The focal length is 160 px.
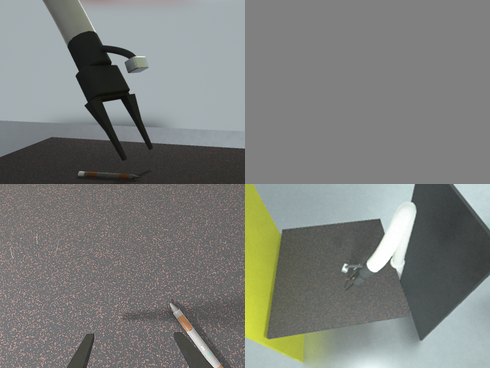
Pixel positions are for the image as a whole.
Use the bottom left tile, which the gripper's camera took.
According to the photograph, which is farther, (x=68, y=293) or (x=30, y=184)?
(x=30, y=184)

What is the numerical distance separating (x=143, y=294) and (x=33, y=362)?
142 millimetres

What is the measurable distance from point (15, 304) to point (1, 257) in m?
0.075

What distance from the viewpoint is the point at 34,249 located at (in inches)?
8.63

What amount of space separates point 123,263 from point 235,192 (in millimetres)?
206

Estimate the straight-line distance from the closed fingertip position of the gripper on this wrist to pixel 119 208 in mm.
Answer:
184

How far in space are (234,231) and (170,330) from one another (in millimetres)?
162

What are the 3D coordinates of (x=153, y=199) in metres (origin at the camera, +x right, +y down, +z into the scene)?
(0.048, -0.118, 0.241)

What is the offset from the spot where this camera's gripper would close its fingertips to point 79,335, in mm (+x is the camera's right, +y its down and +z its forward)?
(-60, 12, 30)

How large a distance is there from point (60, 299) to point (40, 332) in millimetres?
42

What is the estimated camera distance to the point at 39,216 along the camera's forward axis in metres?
0.241

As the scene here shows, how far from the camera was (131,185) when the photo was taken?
0.832 feet

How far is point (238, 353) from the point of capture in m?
0.160

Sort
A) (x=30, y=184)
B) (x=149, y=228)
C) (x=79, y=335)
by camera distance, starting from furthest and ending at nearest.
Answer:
(x=30, y=184), (x=149, y=228), (x=79, y=335)

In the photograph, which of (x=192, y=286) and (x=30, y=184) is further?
(x=30, y=184)

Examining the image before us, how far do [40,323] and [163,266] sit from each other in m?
0.164

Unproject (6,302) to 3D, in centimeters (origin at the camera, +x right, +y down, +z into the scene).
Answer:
(-14.4, 3.2, 19.4)

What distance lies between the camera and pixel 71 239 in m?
0.222

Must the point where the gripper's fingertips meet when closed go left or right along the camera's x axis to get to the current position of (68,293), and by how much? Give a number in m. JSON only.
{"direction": "left", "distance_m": 0.079}

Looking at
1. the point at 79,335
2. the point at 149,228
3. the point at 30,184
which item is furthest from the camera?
the point at 30,184

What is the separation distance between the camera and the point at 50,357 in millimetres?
168

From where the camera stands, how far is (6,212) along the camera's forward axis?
0.248 metres

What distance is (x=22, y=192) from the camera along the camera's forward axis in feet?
0.860

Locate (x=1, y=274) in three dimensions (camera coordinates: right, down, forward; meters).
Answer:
(-0.162, -0.002, 0.208)

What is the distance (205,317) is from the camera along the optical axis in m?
0.175
